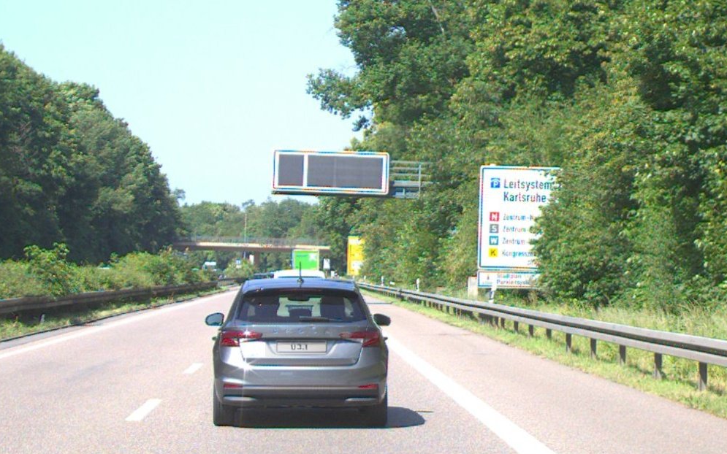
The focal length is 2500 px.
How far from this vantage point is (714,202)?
5301 cm

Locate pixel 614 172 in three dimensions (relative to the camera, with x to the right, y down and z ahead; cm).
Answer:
(634, -137, 6344)

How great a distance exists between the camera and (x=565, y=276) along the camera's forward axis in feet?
220

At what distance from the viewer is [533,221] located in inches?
2890

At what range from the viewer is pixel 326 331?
2279 cm

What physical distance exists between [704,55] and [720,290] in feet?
13.8

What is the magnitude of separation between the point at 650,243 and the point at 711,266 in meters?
11.2

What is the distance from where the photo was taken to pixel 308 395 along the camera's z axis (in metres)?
22.7

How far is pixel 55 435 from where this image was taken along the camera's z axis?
23.3 m

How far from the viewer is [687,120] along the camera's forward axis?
4569 cm

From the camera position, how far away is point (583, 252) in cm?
6216

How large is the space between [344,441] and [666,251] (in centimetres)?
3195

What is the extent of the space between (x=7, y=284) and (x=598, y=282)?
1441 cm

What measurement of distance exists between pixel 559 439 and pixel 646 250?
3543 cm

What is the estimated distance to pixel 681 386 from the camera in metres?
33.2

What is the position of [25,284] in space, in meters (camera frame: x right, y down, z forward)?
(-8.25, 1.39, 60.97)

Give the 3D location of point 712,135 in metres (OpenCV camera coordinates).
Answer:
(6.27, -1.64, 45.20)
